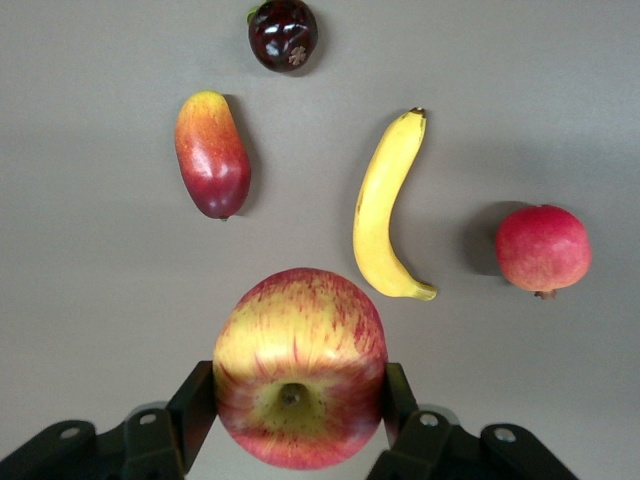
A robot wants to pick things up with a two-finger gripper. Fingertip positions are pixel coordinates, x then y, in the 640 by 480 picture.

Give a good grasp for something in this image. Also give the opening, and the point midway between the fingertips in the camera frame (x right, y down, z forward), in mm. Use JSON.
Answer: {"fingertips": [[176, 167], [255, 138]], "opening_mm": 90, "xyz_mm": [-107, -90, 383]}

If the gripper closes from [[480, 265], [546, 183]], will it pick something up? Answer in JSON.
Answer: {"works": false, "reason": "slips"}

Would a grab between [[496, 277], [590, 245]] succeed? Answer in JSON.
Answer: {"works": true}

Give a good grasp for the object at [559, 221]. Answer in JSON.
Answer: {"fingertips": [[500, 282], [576, 207]]}

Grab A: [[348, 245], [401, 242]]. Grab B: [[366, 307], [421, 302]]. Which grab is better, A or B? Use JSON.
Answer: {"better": "A", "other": "slips"}

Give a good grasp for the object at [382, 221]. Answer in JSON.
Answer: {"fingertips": [[343, 217], [403, 211]]}

